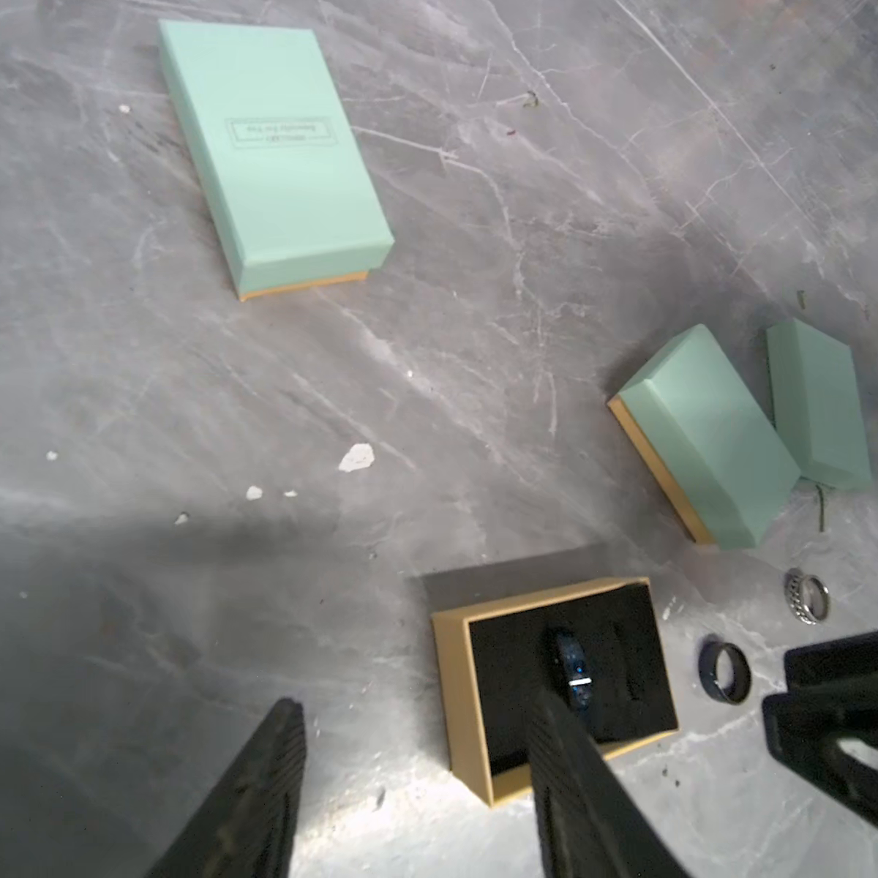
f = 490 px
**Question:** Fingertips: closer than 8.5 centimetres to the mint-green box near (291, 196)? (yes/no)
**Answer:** no

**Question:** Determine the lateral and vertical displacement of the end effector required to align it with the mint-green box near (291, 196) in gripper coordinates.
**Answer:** left: 4.2 centimetres and up: 8.2 centimetres

